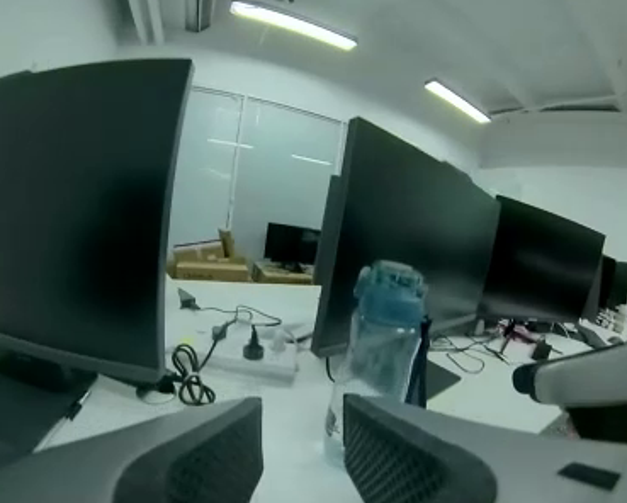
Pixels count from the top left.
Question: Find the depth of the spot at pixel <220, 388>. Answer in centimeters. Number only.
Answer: 37.9

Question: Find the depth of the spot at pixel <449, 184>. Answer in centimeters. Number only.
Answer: 43.1

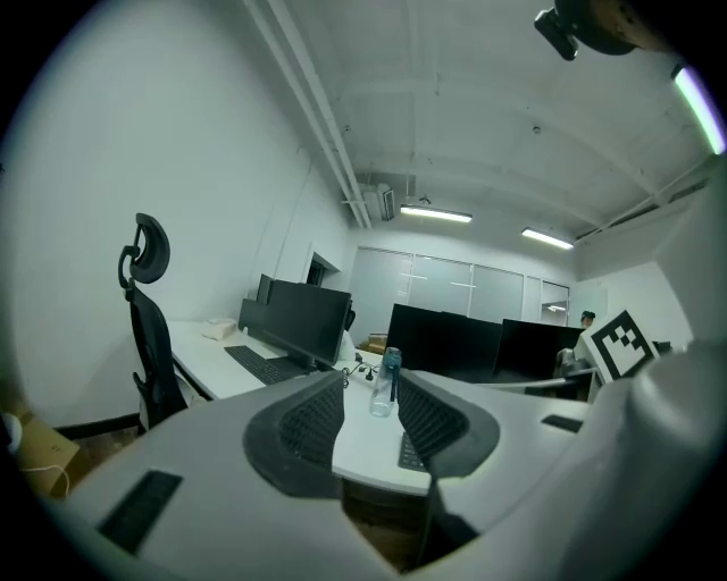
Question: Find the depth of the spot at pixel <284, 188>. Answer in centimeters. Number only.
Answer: 158.0

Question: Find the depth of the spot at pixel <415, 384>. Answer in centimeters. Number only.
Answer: 9.4

